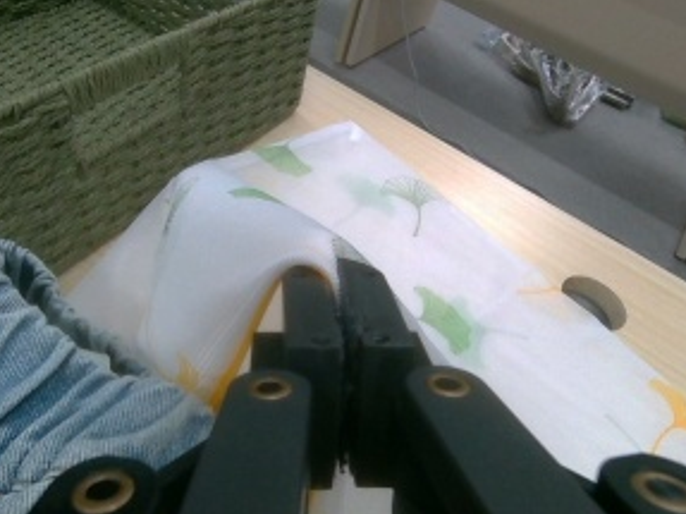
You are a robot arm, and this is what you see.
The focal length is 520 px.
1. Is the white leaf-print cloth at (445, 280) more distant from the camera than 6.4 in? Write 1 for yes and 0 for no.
1
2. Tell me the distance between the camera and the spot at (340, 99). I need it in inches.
19.6
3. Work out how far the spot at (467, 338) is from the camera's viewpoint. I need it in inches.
13.8
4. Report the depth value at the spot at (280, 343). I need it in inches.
3.3
